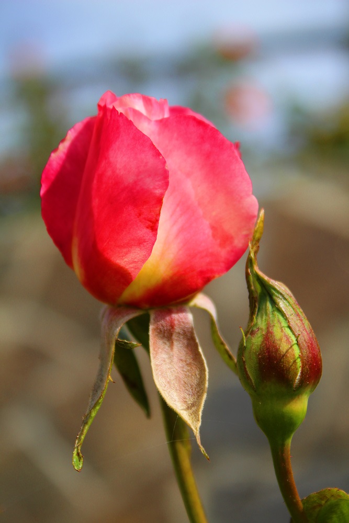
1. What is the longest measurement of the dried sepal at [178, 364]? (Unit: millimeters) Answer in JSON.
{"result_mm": 23}
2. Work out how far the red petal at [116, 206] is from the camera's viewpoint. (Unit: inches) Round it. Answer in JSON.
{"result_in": 5}
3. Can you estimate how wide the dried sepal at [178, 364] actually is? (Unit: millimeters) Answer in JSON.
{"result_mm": 8}
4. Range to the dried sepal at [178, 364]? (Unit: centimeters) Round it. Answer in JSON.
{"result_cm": 12}
